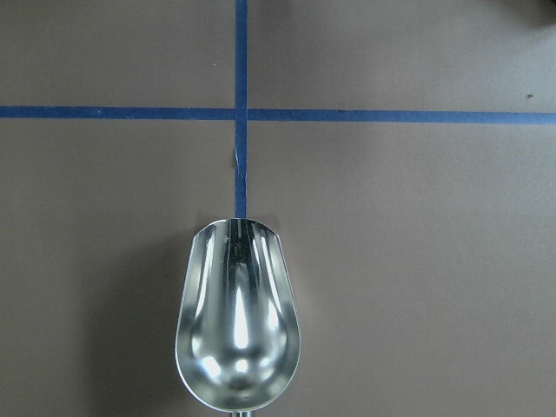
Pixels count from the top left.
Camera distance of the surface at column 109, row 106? 33.4 centimeters
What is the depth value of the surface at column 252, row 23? 33.8 centimeters
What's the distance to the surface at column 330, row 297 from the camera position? 35.1 centimeters
